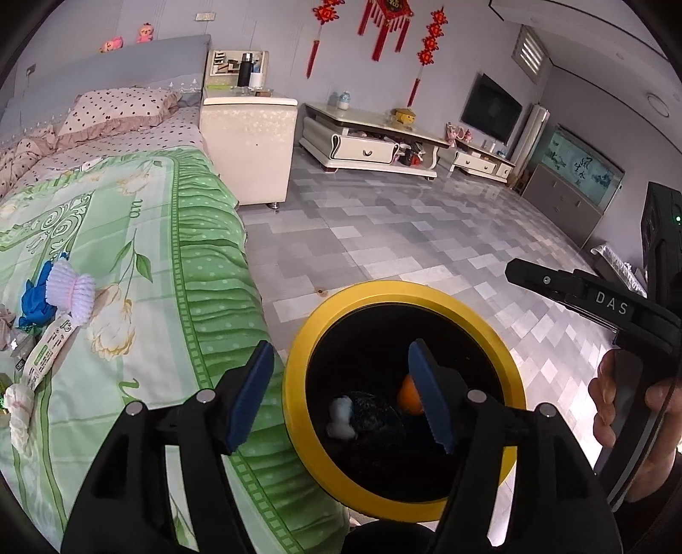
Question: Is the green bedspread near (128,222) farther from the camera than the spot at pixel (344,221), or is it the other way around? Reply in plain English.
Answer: The spot at pixel (344,221), by depth.

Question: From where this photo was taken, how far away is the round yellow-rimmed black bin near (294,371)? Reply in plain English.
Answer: 0.21 m from the camera.

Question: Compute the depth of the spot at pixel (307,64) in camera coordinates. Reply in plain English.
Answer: Depth: 1.72 m.

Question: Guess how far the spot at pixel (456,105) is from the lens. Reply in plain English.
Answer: The spot at pixel (456,105) sits about 2.67 m away.

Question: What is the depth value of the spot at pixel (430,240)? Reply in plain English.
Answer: The depth is 1.54 m.

